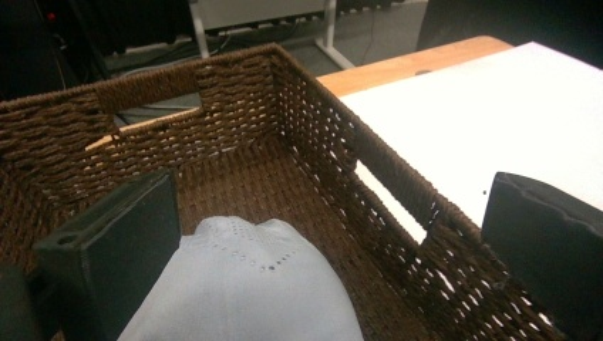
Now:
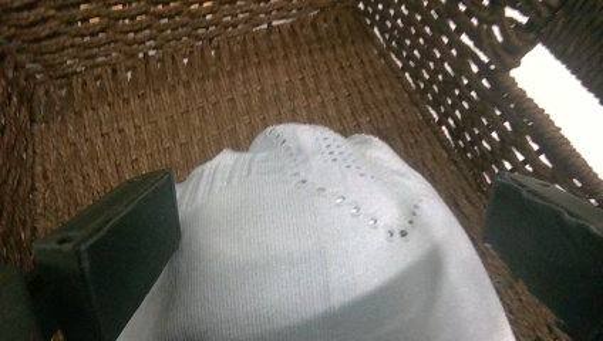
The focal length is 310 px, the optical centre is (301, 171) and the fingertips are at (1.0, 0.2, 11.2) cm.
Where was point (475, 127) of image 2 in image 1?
[350, 205]
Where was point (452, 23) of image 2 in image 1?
[324, 145]
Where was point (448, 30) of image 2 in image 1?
[324, 149]
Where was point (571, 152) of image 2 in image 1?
[387, 214]
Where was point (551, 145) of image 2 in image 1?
[378, 211]
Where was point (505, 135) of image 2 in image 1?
[363, 209]
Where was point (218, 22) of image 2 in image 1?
[183, 154]
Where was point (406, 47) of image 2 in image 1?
[310, 159]
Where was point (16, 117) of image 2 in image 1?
[39, 233]
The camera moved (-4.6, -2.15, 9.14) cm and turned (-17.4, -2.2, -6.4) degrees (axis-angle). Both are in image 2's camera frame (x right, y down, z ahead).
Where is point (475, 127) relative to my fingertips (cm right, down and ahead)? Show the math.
Match in image 1: (350, 205)
Lens distortion: small
With the camera's turn undone = (350, 205) rotated by (17.4, 2.2, 6.4) degrees = (364, 116)
Shift in x = 364 − 475 = -111 px
Pixels from centre = 364 − 301 = 63 px
Depth = (focal length × move right − pixels from centre × move ahead) ÷ shift = (310 × (-4.6) − 63 × 9.14) ÷ (-111) = (-1426 − 575.82) ÷ (-111) = -2001.82 ÷ (-111) = 18.0 cm
Right of the camera = (x − centre x) × depth ÷ focal length = (475 − 301) × 18.0 ÷ 310 = 10.1 cm
Down from the camera = (y − centre y) × depth ÷ focal length = (127 − 171) × 18.0 ÷ 310 = -2.6 cm
From the fingertips = (right, down, depth) − fingertips = (10.1, -2.6, 18.0) − (1.0, 0.2, 11.2) = (9.1, -2.8, 6.8) cm
Between the fingers? no
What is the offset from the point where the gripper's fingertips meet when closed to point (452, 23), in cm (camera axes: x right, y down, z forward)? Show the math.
Match in image 1: (324, 145)
Lens distortion: small
With the camera's turn undone = (324, 145) rotated by (17.4, 2.2, 6.4) degrees = (347, 48)
Shift in x = 347 − 452 = -105 px
Pixels from centre = 347 − 301 = 46 px
Depth = (focal length × move right − pixels from centre × move ahead) ÷ shift = (310 × (-4.6) − 46 × 9.14) ÷ (-105) = (-1426 − 420.44) ÷ (-105) = -1846.44 ÷ (-105) = 17.6 cm
Right of the camera ≈ 8.7 cm
Down from the camera ≈ -8.5 cm
From the fingertips = (right, down, depth) − fingertips = (8.7, -8.5, 17.6) − (1.0, 0.2, 11.2) = (7.7, -8.7, 6.4) cm
Between the fingers? no
